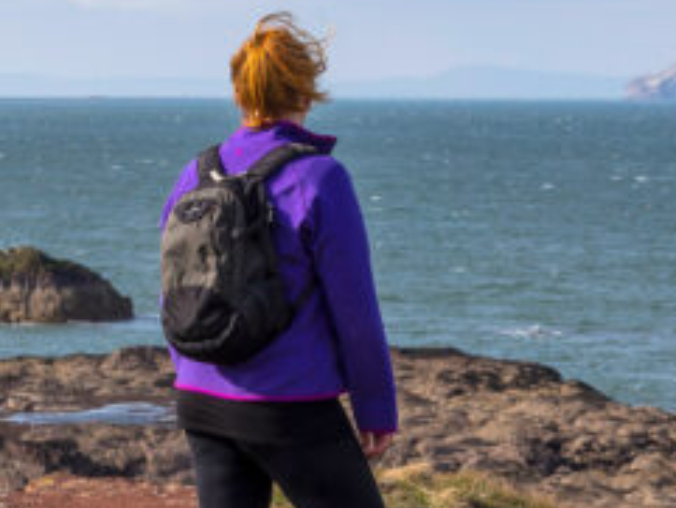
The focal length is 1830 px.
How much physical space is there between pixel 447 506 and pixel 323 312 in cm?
581

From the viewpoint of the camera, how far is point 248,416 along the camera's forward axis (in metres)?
6.44

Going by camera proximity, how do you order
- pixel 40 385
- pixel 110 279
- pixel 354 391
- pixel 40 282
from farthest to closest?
pixel 110 279 → pixel 40 282 → pixel 40 385 → pixel 354 391

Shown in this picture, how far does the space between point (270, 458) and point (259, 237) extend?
81 cm

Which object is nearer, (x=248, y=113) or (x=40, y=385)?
(x=248, y=113)

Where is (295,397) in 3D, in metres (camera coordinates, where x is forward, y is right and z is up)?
(6.41, -0.15, -0.50)

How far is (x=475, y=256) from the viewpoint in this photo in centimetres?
7633

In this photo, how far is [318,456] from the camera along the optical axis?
648 cm

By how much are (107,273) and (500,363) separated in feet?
99.0

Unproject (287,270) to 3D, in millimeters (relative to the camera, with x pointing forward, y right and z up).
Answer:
(6357, -177, -59)

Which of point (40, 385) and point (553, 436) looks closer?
point (553, 436)

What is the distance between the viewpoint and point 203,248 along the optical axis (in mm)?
6362

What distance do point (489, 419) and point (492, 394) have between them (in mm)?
3261

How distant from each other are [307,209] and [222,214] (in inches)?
11.5

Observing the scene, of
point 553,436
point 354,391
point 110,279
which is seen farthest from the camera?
point 110,279

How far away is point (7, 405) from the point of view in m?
38.2

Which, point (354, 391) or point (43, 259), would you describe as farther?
point (43, 259)

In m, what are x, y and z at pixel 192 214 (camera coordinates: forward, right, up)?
(6.43, -0.51, 0.14)

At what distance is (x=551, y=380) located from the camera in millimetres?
40119

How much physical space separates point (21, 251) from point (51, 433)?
86.7ft

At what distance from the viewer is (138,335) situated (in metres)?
53.7

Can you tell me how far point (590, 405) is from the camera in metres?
37.7

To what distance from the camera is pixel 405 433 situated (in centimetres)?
3408
